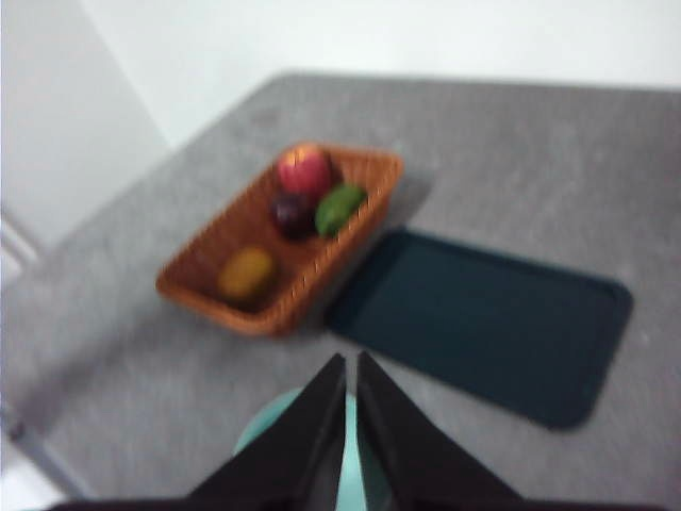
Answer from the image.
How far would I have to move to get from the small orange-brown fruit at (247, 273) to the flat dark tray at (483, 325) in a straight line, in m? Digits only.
0.252
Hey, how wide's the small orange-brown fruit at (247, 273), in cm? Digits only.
7.0
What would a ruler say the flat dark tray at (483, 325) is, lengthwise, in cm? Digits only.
26.4
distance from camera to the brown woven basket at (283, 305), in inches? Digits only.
18.5
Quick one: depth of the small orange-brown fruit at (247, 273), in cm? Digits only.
52.1
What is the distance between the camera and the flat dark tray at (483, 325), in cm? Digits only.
46.0
